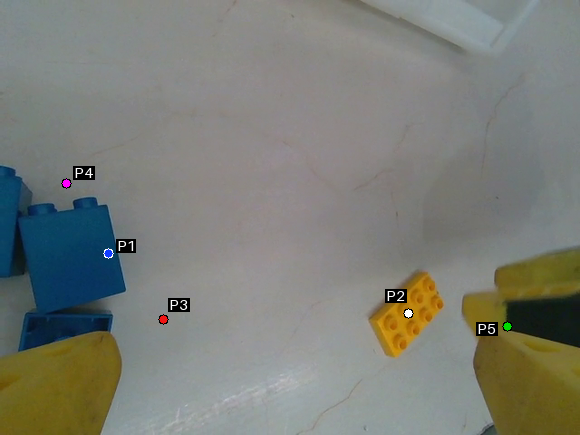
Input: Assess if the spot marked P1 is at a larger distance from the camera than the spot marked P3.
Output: Nope
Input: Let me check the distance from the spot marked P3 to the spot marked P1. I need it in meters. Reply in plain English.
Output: Looks like 0.054 metres.
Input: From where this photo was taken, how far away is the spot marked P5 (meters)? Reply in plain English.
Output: The spot marked P5 sits about 0.166 metres away.
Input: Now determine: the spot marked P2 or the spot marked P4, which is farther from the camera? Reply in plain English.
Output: The farther one is the spot marked P2.
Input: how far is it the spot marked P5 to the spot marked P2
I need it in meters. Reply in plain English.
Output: I get 0.095 metres.
